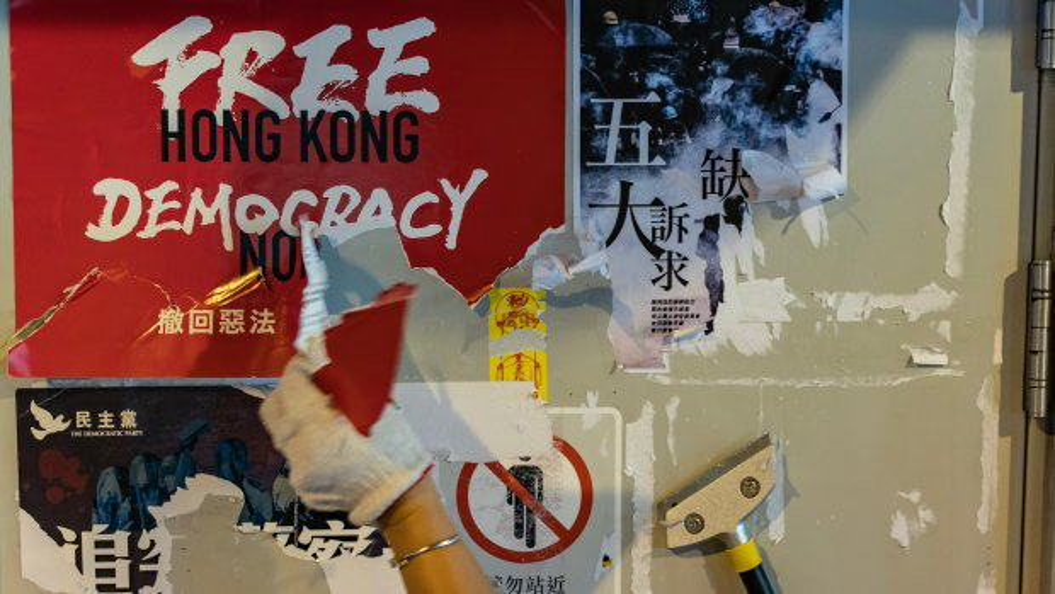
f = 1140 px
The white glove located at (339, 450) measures 4.0 inches across.
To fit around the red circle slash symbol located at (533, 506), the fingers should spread 5.0 inches.
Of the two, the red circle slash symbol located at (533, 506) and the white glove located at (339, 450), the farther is the red circle slash symbol.
